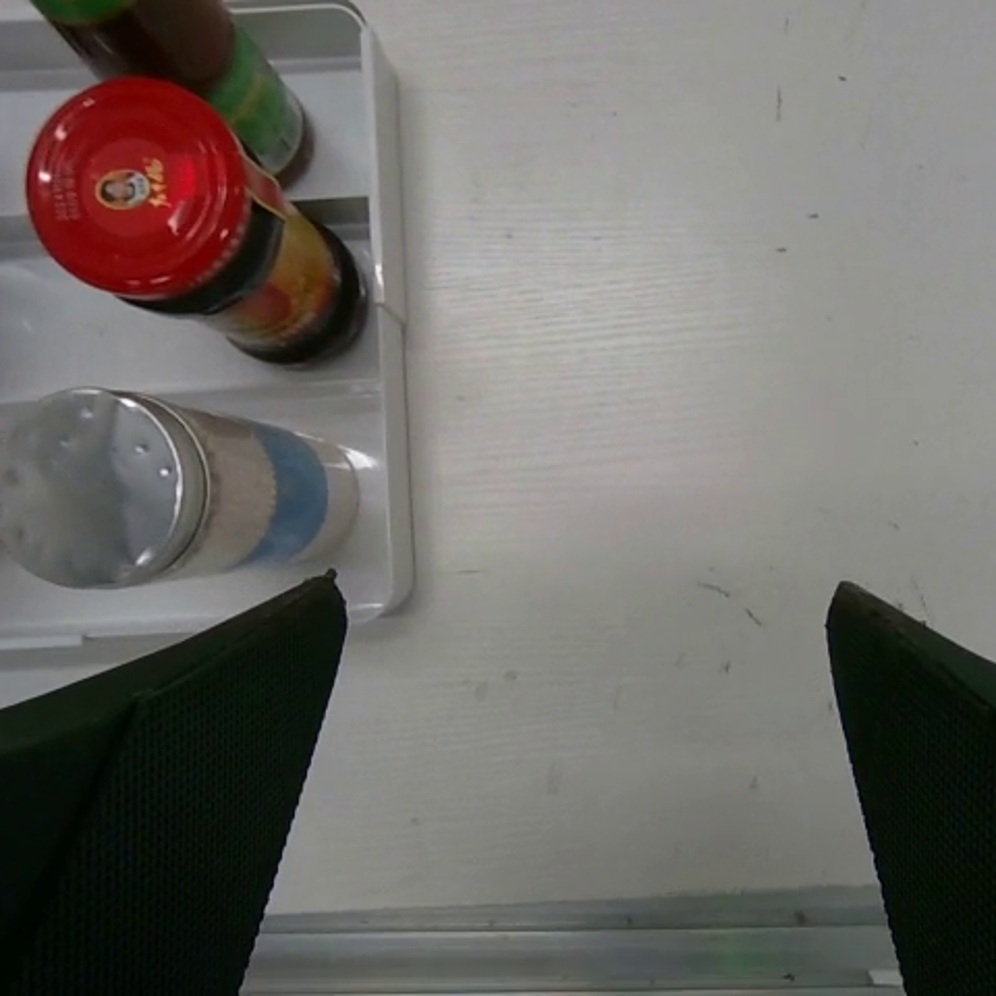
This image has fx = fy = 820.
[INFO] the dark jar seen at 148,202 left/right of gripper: Left
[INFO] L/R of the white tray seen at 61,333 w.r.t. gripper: Left
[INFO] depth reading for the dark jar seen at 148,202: 240 millimetres
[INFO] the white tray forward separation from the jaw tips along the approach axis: 218 millimetres
